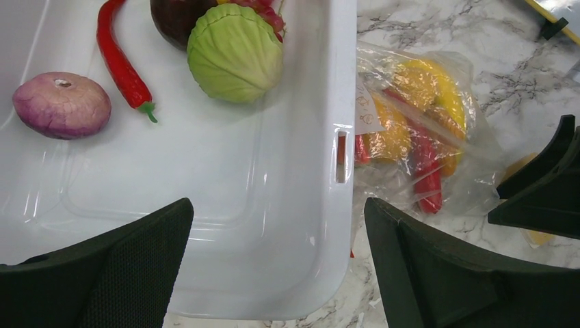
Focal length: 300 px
(1) If this image were rotated 180 degrees, on which side of the onion would the green cabbage be, left or right?
A. right B. left
Solution: B
(2) Suppose the onion gets nudged to the left in the picture; would it end up more centred?
A. no B. yes
Solution: A
(3) Suppose the image is rotated 180 degrees. Which of the green cabbage or the onion would end up nearer the bottom edge?
A. the onion B. the green cabbage
Solution: B
(4) When packing items in order from the camera's right side to its left side, would the gripper be packed before the green cabbage?
A. yes B. no
Solution: A
